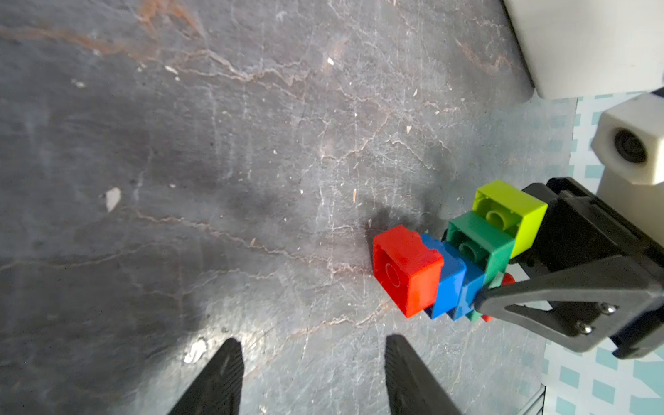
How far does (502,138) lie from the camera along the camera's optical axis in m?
0.33

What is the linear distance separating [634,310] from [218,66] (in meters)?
0.26

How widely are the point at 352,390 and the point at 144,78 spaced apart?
0.593ft

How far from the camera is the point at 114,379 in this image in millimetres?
84

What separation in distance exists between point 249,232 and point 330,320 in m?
0.07

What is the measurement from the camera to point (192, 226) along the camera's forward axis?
96 mm

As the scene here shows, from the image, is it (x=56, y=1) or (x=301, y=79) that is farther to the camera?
(x=301, y=79)

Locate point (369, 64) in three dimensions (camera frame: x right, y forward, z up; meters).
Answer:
(0.021, 0.156, 0.076)

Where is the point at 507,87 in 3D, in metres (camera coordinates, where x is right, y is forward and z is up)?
(0.195, 0.324, 0.127)

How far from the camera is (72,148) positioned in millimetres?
71

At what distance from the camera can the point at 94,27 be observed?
7.2 centimetres

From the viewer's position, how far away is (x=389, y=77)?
170 millimetres

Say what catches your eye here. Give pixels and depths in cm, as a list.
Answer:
- dark green bar (479, 243): 17.6 cm

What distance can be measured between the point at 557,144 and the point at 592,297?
48.1cm

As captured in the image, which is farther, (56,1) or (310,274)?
(310,274)

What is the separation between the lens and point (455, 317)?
0.614 feet

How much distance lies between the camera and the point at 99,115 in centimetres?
7.5

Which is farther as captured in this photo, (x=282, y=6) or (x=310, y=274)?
(x=310, y=274)
